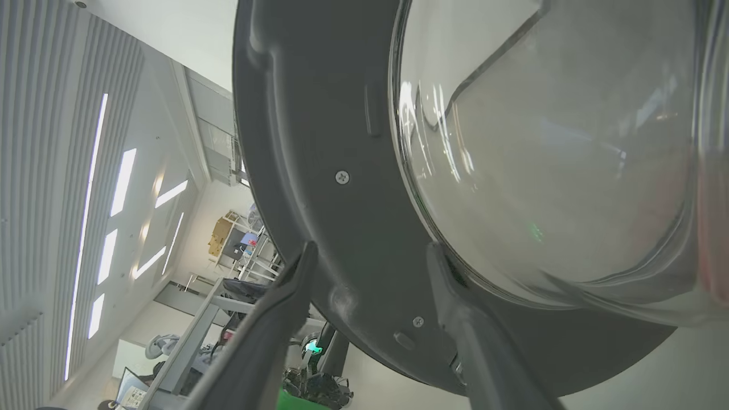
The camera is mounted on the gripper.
Q: What is the distance between the camera and the spot at (367, 66)?
A) 32 mm
B) 15 mm
C) 140 mm
D) 67 mm
A: C) 140 mm
Q: Say the depth of the spot at (353, 78).
A) 141 mm
B) 73 mm
A: A) 141 mm
Q: quick q: the spot at (483, 250) under 240 mm from the cam?
A) Yes
B) No
A: A) Yes
Q: distance camera the spot at (383, 305)
A) 163 mm
B) 298 mm
A: A) 163 mm
